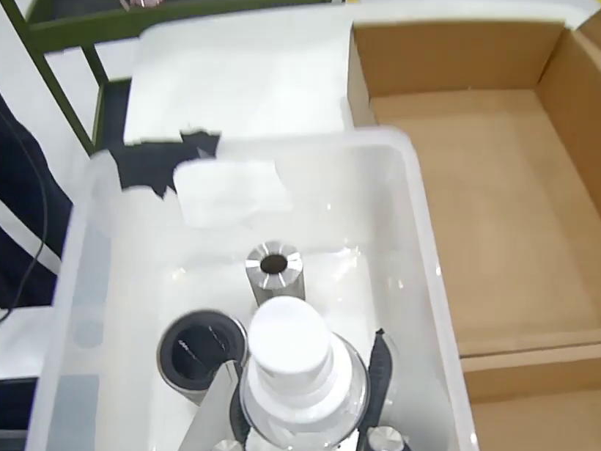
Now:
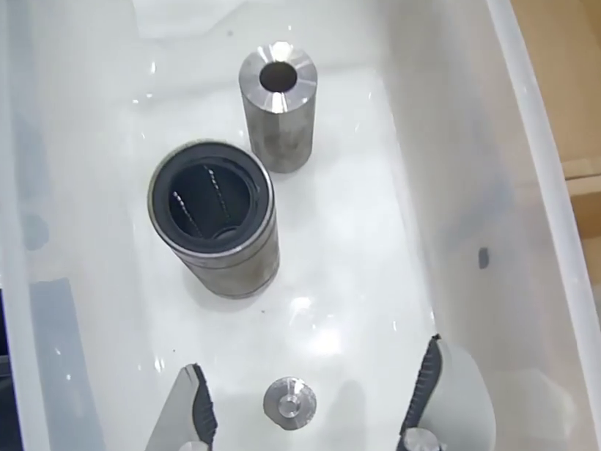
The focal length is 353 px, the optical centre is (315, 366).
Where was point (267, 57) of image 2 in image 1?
[268, 250]
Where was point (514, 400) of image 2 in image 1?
out of view
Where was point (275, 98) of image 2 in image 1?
[270, 278]
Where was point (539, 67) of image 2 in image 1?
[500, 250]
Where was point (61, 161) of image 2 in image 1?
[107, 312]
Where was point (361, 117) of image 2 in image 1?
[347, 285]
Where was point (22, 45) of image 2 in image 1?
[95, 237]
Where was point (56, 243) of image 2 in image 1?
[85, 373]
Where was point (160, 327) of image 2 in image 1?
[158, 436]
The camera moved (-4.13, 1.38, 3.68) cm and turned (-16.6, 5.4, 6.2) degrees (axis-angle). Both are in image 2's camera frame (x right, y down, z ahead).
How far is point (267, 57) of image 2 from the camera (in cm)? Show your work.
Same point in image 1: (268, 250)
Lens distortion: too large to triangulate
Estimated depth ≈ 16.3 cm
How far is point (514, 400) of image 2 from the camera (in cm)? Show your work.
Same point in image 1: out of view, so can't triangulate
Estimated depth ≈ 16.1 cm
